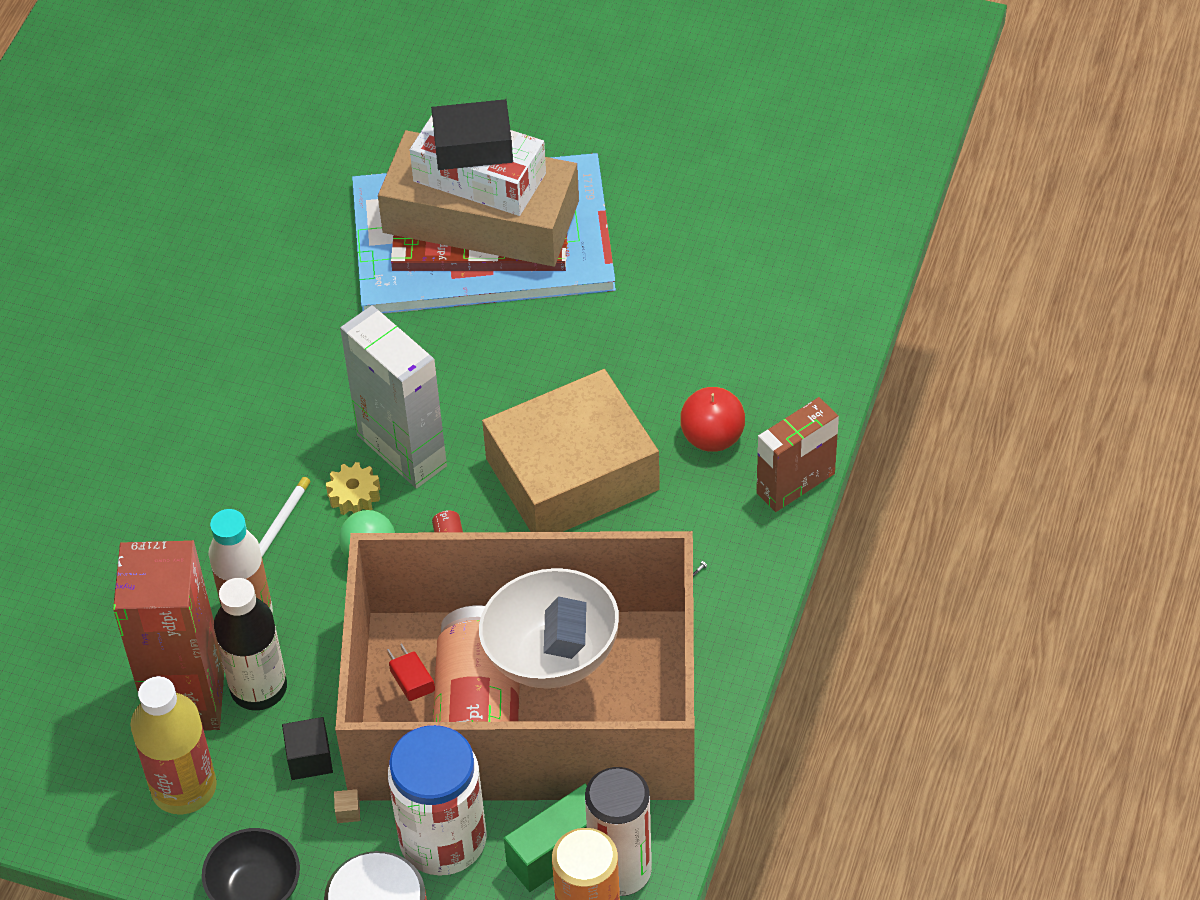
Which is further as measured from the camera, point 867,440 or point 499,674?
point 867,440

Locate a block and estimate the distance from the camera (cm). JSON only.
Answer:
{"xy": [565, 627], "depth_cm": 248.4}

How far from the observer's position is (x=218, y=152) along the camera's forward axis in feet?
9.727

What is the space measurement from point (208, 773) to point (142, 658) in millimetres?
118

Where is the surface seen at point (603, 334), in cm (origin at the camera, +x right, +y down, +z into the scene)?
(0.3, -11.2, 280.9)

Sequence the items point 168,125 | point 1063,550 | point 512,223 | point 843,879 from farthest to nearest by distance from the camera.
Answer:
point 1063,550
point 843,879
point 168,125
point 512,223

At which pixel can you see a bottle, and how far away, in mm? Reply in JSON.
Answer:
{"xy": [249, 647], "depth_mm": 2484}

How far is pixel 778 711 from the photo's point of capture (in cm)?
334.3

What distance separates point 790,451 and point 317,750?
50.5 centimetres

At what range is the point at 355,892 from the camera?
241.7 cm

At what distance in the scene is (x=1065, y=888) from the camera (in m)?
3.197

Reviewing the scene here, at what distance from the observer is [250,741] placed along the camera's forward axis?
254.7 centimetres

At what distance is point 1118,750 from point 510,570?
102.6 cm

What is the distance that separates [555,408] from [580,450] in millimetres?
54

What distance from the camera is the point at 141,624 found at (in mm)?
2415

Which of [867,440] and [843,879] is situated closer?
[843,879]

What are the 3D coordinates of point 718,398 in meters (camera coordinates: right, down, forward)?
(0.110, -0.048, 2.689)

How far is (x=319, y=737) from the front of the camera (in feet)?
8.219

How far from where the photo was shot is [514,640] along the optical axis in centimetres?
252.5
